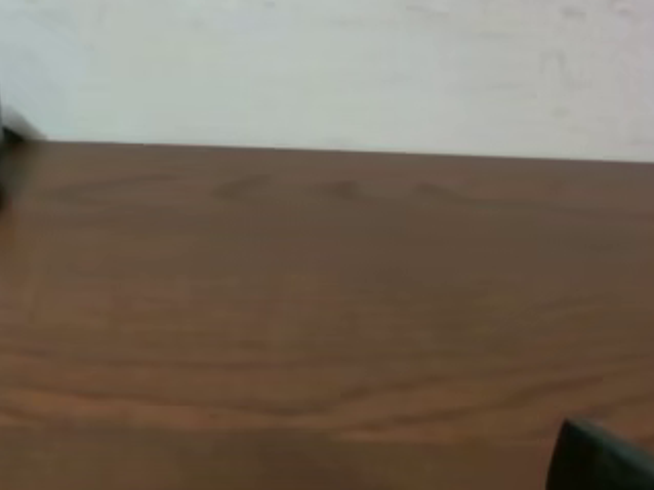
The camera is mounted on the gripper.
Prompt: please estimate depth for the point at (158, 66)
Measure in cm. Round it. Tell me briefly.
Response: 57 cm from the camera.

Prompt: which one closer to camera, the point at (3, 222) or the point at (591, 189)? Tell me briefly.
Response: The point at (3, 222) is in front.

Prompt: Estimate depth: the point at (70, 13). Measure in cm. Round it. Tell me briefly.
Response: Close to 53 cm.

Prompt: Compute the depth of the point at (409, 199) in camera coordinates. Measure in cm. Round it. Tell me briefly.
Response: That's 55 cm.

Prompt: Measure the straight-line distance from the point at (409, 199) to the point at (249, 103). Measure in cm. Round it. Tell me briefly.
Response: About 17 cm apart.

Prompt: what's the real distance the point at (564, 281) to the point at (158, 66)
Measure in cm. Round it. Tell me briefly.
Response: I'd say 36 cm.

Prompt: Depth reading at the point at (249, 103) (cm)? Round it. Tell me briefly.
Response: Approximately 59 cm.

